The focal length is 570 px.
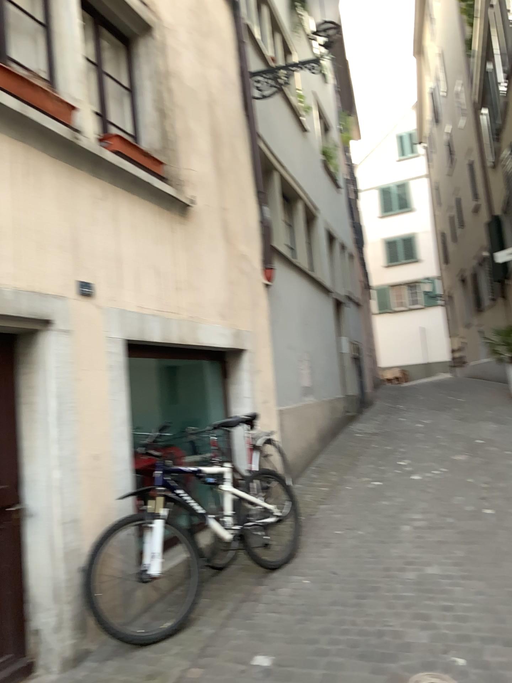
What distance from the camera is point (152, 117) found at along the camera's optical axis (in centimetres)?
430

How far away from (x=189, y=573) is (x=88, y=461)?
0.97 m

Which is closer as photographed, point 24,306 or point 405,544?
point 24,306

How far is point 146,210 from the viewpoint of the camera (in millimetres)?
3865

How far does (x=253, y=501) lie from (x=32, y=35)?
3177 millimetres

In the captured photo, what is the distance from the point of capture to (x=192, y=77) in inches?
190

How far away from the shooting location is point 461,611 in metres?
2.92

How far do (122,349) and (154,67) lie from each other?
2.37m

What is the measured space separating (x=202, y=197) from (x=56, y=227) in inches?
70.9

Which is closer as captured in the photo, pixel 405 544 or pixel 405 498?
pixel 405 544

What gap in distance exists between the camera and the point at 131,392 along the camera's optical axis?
4.70m

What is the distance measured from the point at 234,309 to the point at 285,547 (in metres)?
2.02

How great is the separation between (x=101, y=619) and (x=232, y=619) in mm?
691

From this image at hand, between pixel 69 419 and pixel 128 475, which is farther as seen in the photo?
pixel 128 475

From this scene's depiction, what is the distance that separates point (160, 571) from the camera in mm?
3426

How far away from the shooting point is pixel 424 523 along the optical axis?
4293mm

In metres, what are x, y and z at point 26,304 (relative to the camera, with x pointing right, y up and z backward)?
(-1.15, 0.18, -2.81)

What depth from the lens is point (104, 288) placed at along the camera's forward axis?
334 centimetres

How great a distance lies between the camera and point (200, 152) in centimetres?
469

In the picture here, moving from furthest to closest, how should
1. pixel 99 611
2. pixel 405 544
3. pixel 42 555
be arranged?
pixel 405 544 → pixel 99 611 → pixel 42 555

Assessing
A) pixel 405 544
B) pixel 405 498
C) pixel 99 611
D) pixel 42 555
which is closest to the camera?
pixel 42 555

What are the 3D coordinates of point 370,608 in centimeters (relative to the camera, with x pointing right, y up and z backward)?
(61, -145, -305)

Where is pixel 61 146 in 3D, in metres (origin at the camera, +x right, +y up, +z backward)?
(-1.07, 1.06, -3.10)
